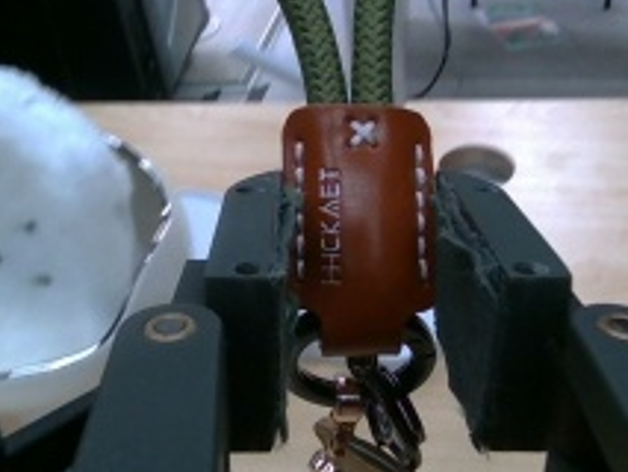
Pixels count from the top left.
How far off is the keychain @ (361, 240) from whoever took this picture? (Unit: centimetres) 9.4cm or so.
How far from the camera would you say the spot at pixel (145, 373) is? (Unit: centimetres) 6.4cm from the camera.
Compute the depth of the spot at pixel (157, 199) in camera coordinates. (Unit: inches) The camera is 11.4in from the spot at pixel (157, 199).
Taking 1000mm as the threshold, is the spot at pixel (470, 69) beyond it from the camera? Yep.
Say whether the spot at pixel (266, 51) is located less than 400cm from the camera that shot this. Yep.
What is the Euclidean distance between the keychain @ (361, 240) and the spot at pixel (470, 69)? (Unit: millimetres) 1818mm
